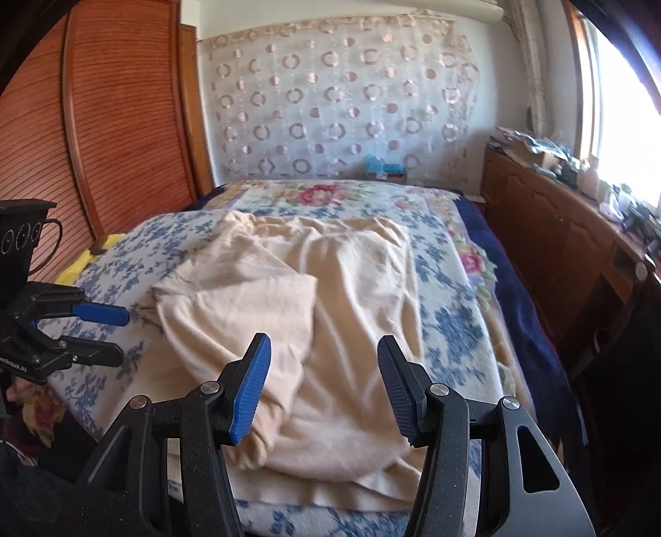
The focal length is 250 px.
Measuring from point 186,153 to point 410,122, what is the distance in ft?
5.241

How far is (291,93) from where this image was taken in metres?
1.653

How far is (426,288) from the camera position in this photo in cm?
26.8

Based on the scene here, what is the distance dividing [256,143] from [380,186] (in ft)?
4.172

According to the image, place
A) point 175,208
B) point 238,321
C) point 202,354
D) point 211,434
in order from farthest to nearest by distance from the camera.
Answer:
1. point 175,208
2. point 238,321
3. point 202,354
4. point 211,434

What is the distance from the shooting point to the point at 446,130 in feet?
5.178

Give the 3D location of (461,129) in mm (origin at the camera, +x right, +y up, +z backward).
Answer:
(1072, 1128, -1537)

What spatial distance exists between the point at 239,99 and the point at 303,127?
63.3 cm

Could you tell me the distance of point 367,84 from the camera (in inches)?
59.96

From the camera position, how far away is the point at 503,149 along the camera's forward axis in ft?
4.344

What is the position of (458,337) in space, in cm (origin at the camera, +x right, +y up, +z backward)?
(12.6, -6.0, -20.9)

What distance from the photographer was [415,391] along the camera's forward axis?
0.072 m

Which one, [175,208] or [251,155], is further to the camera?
[251,155]

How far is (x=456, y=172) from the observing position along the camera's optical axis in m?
1.759

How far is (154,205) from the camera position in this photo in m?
1.012

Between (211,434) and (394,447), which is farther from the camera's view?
(394,447)

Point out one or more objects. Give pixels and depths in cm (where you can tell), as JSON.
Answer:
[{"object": "blue box", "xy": [384, 167], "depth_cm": 180.3}, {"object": "patterned curtain", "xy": [339, 103], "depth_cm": 166.2}, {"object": "wooden cabinet", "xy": [558, 231]}, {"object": "slatted wooden wardrobe", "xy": [103, 124]}]

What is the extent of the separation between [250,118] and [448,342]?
2.243m
